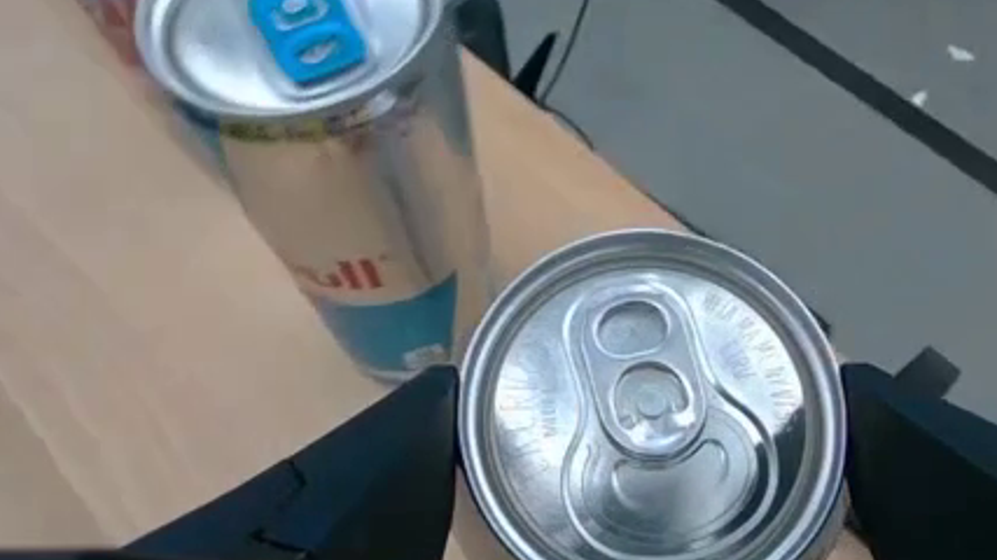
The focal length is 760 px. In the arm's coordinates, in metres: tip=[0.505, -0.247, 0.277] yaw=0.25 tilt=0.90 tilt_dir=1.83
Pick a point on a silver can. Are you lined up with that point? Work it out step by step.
Silver can: pixel (652, 400)
Where the gripper would land if lowered vertically: (657, 391)
Offset right in the picture ≈ -0.001 m
Offset up in the picture ≈ -0.004 m
Picture right, in the arm's axes = (cos(yaw), sin(yaw)) = (cos(0.25), sin(0.25)) = (0.969, 0.247)
Picture up, in the arm's axes = (-sin(yaw), cos(yaw)) = (-0.247, 0.969)
Move = offset right × picture right + offset up × picture up = -0.001 × (0.969, 0.247) + (-0.004) × (-0.247, 0.969) = (0.000, -0.004) m
Target = tip + move = (0.505, -0.247) + (0.000, -0.004) = (0.505, -0.251) m
Length of the move = √(0.000² + (-0.004)²) = 0.004 m
Lined up (within 0.02 m)? 0.004 < 0.02, so yes
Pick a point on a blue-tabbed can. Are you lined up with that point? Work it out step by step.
Blue-tabbed can: pixel (307, 36)
Where the gripper would land if lowered vertically: (657, 391)
Offset right in the picture ≈ -0.058 m
Offset up in the picture ≈ 0.059 m
Picture right, in the arm's axes = (cos(yaw), sin(yaw)) = (cos(0.25), sin(0.25)) = (0.969, 0.247)
Picture up, in the arm's axes = (-sin(yaw), cos(yaw)) = (-0.247, 0.969)
Move = offset right × picture right + offset up × picture up = -0.058 × (0.969, 0.247) + 0.059 × (-0.247, 0.969) = (-0.071, 0.043) m
Target = tip + move = (0.505, -0.247) + (-0.071, 0.043) = (0.434, -0.204) m
Length of the move = √((-0.071)² + 0.043²) = 0.083 m
Lined up (within 0.02 m)? 0.083 ≥ 0.02, so no
